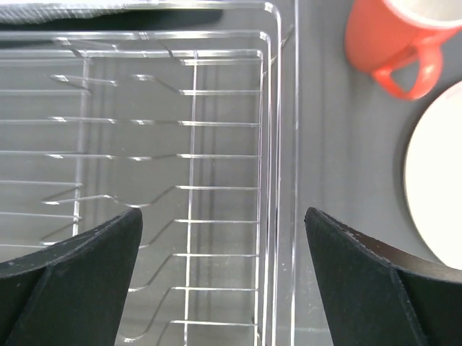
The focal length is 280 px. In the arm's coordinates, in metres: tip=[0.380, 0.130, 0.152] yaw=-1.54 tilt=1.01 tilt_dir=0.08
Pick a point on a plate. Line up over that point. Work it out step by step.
Plate: at (434, 156)
Where the gripper would land: (235, 213)
Offset right in the image ≈ 0.190 m
Offset up in the image ≈ 0.055 m
Image right, in the arm's axes = (cos(yaw), sin(yaw)) = (cos(-1.54), sin(-1.54)) = (0.031, -1.000)
Image up, in the arm's axes = (-sin(yaw), cos(yaw)) = (1.000, 0.031)
Move = offset right × image right + offset up × image up = 0.190 × (0.031, -1.000) + 0.055 × (1.000, 0.031) = (0.061, -0.188) m
New position = tip + move = (0.380, 0.130) + (0.061, -0.188) = (0.441, -0.058) m
Length of the move = √(0.061² + (-0.188)²) = 0.198 m
Lined up to begin with (within 0.02 m)? 0.198 ≥ 0.02, so no
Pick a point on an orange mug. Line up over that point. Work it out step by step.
Orange mug: at (390, 34)
Where the gripper would land: (235, 213)
Offset right in the image ≈ 0.117 m
Offset up in the image ≈ 0.131 m
Image right, in the arm's axes = (cos(yaw), sin(yaw)) = (cos(-1.54), sin(-1.54)) = (0.031, -1.000)
Image up, in the arm's axes = (-sin(yaw), cos(yaw)) = (1.000, 0.031)
Move = offset right × image right + offset up × image up = 0.117 × (0.031, -1.000) + 0.131 × (1.000, 0.031) = (0.135, -0.113) m
New position = tip + move = (0.380, 0.130) + (0.135, -0.113) = (0.515, 0.017) m
Length of the move = √(0.135² + (-0.113)²) = 0.176 m
Lined up to begin with (within 0.02 m)? 0.176 ≥ 0.02, so no
